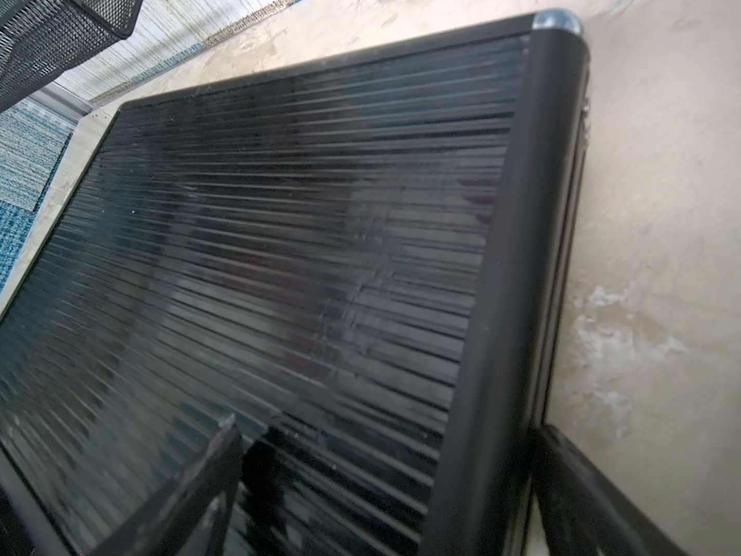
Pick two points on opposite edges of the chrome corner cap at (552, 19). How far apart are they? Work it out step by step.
Real span ≈ 1.5 cm
Edges: (534, 17), (582, 24)
Span in the image = sqrt((582 - 534)^2 + (24 - 17)^2) = 49 px
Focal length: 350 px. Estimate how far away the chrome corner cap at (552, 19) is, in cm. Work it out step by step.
Distance = focal length * real span / span in the image = 350 * 1.5 / 49 = 10.7 cm
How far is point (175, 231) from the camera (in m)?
0.175
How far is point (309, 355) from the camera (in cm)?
11.2
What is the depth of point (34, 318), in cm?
21.4
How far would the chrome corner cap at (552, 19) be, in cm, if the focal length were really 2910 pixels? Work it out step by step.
Distance = focal length * real span / span in the image = 2910 * 1.5 / 49 = 89.1 cm
